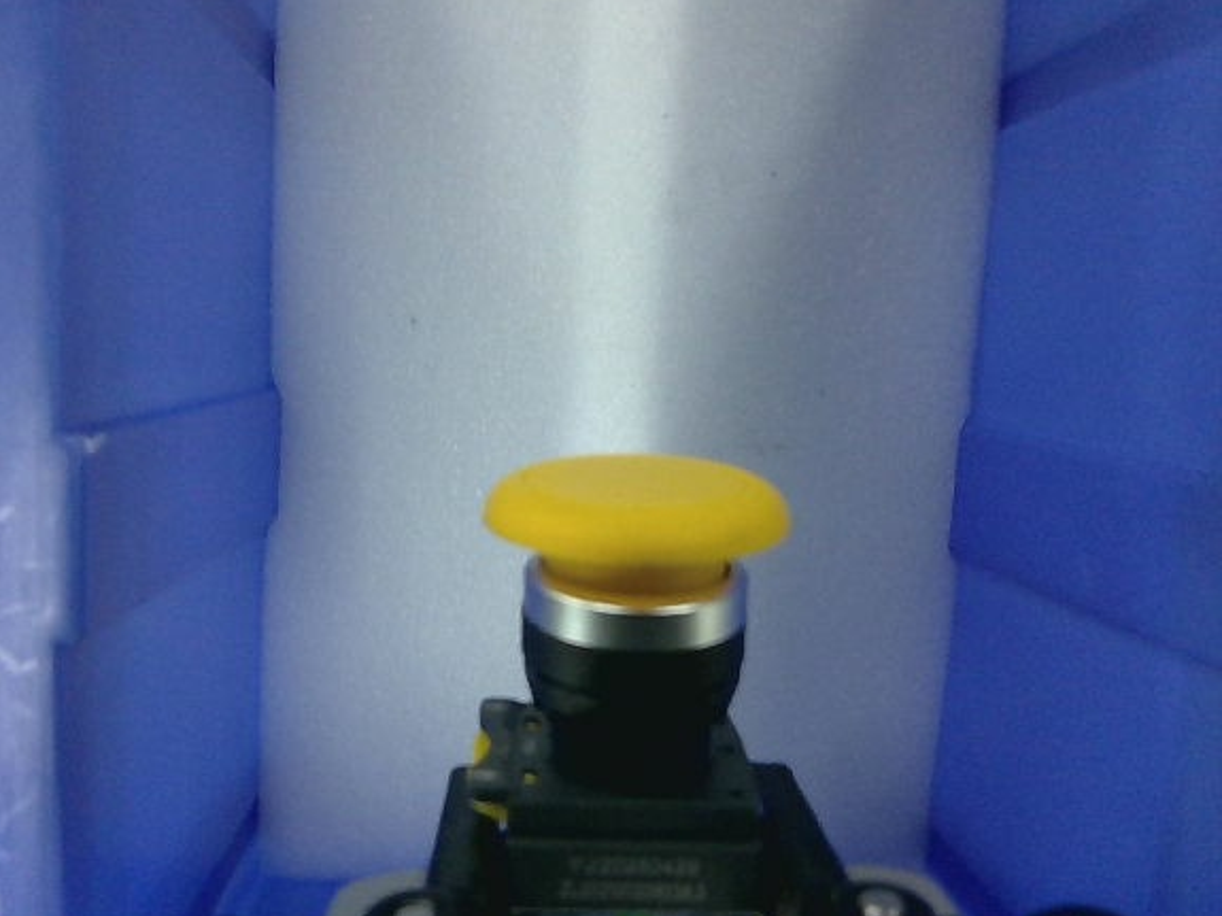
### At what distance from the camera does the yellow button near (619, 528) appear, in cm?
Estimated at 12.7 cm.

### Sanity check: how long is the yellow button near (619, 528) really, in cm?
I'd say 4.1 cm.

